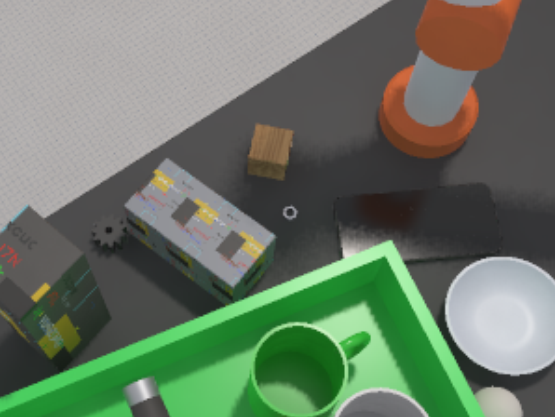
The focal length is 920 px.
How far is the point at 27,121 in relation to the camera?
1.864 metres

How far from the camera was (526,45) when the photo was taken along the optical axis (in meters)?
1.021

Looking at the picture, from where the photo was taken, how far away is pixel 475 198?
0.940 meters

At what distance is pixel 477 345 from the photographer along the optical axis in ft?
2.899

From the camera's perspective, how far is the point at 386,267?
849 mm

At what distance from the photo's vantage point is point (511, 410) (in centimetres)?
82.3
